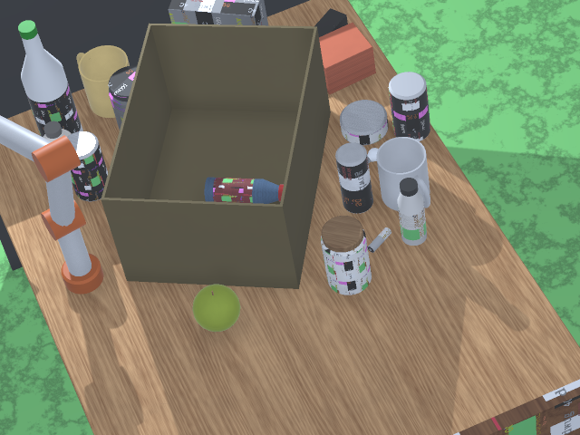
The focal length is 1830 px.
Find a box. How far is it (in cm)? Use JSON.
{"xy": [346, 57], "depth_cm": 330.6}
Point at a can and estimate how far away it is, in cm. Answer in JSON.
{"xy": [410, 105], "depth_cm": 317.1}
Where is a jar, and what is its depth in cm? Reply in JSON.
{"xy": [345, 255], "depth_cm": 296.9}
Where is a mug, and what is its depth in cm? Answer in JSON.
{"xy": [100, 75], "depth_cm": 341.2}
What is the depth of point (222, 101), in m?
3.34
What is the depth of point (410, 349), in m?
2.97
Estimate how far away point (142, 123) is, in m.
3.18
